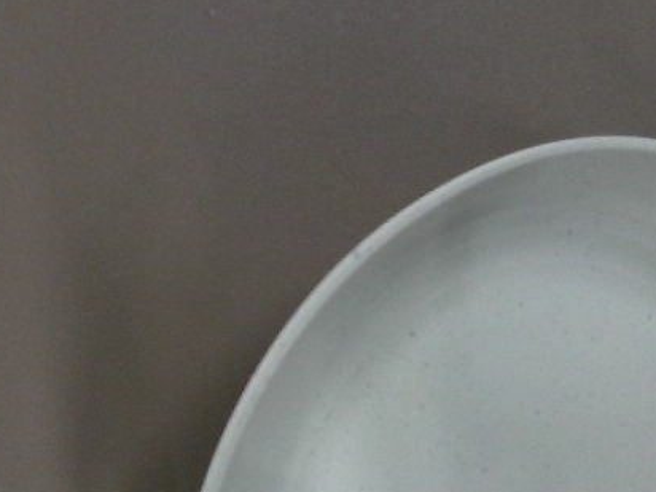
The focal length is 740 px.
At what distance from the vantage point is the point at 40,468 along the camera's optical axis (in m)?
0.144

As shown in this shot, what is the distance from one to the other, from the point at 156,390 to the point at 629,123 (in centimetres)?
14.0

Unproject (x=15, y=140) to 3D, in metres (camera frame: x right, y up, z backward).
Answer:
(-0.061, 0.021, -0.143)

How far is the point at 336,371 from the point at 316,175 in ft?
0.144

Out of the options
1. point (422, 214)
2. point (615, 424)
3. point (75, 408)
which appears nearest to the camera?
point (75, 408)

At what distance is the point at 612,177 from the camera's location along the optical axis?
18.1cm

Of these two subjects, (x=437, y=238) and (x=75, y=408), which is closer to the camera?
(x=75, y=408)

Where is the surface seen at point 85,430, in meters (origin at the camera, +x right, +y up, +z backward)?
(-0.049, -0.038, -0.147)

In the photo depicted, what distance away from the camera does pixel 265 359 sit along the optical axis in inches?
6.34

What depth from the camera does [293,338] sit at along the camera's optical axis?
0.530 ft

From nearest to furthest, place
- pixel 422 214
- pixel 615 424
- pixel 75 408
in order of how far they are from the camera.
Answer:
pixel 75 408 → pixel 422 214 → pixel 615 424

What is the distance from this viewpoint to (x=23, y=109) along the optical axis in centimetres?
14.4

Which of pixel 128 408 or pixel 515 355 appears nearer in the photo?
pixel 128 408

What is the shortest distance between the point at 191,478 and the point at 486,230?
0.286 feet

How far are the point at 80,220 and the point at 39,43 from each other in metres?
0.036

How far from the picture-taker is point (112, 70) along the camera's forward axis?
150mm

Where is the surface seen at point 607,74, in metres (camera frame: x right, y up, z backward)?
(0.072, 0.045, -0.199)

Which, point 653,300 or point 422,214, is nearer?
point 422,214

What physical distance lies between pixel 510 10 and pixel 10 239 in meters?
0.129

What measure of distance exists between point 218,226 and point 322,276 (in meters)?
0.026

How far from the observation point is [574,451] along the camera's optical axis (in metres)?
0.186

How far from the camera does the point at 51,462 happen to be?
0.144 metres

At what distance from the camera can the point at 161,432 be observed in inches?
6.02
